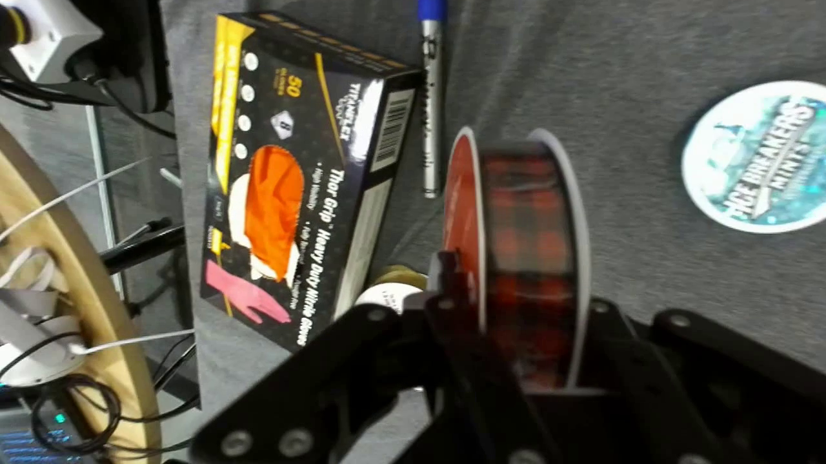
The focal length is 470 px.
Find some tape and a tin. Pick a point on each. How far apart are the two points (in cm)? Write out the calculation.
Tape: at (533, 238), depth ≈ 12.2 cm
Tin: at (757, 158), depth ≈ 24.6 cm
Gap in the image plane ≈ 15.4 cm
Depth gap = 24.6 - 12.2 = 12.4 cm
Distance = √(gap in the image plane² + depth gap²) = √(15.4² + 12.4²) = 19.8 cm
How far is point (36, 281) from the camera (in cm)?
60.0
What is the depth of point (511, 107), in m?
0.310
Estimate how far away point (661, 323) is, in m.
0.122
